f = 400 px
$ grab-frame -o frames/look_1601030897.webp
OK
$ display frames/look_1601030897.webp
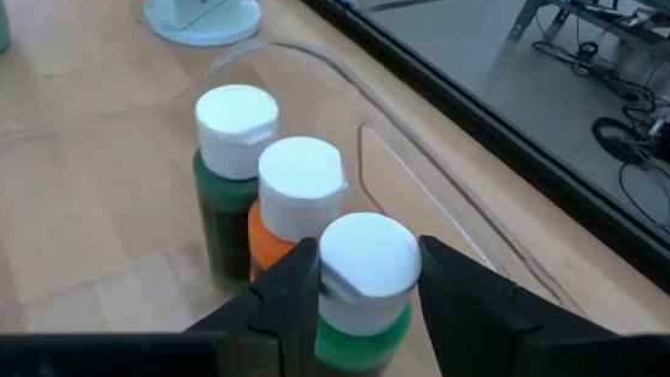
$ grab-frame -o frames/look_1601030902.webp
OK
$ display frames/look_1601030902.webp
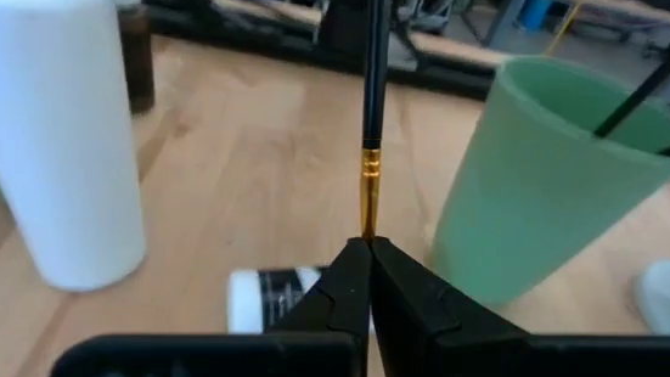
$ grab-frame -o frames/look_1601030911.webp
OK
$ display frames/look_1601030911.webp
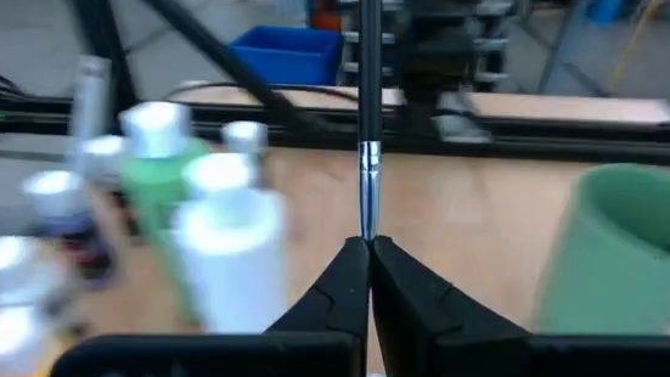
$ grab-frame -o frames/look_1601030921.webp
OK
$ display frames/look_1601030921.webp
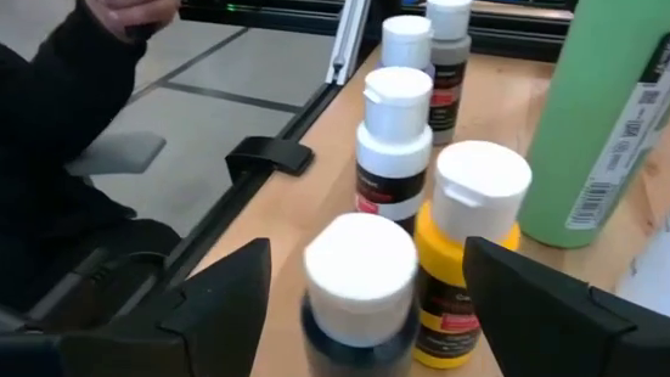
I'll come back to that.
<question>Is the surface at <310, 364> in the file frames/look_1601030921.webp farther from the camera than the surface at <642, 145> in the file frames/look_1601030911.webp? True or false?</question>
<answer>false</answer>
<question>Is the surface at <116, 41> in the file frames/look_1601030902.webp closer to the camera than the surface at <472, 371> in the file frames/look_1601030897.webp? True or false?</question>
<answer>false</answer>
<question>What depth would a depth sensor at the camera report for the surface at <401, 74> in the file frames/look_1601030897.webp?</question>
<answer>13.3 inches</answer>
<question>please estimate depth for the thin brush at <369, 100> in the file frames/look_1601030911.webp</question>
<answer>4.2 inches</answer>
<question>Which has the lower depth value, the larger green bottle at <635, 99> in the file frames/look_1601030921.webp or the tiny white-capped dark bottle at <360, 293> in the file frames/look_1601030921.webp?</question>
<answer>the tiny white-capped dark bottle</answer>
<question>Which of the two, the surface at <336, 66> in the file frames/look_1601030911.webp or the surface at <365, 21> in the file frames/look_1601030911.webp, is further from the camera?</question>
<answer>the surface at <336, 66> in the file frames/look_1601030911.webp</answer>
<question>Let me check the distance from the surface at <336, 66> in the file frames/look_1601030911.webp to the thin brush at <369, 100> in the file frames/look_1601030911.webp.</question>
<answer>80.2 inches</answer>
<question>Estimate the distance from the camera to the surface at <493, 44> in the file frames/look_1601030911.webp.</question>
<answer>72.9 inches</answer>
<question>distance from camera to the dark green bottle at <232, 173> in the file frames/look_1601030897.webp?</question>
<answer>5.0 inches</answer>
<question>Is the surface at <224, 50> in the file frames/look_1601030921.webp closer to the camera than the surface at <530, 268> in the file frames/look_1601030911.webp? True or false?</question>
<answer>false</answer>
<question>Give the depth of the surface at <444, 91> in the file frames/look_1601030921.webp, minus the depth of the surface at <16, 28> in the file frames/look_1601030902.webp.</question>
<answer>6.1 inches</answer>
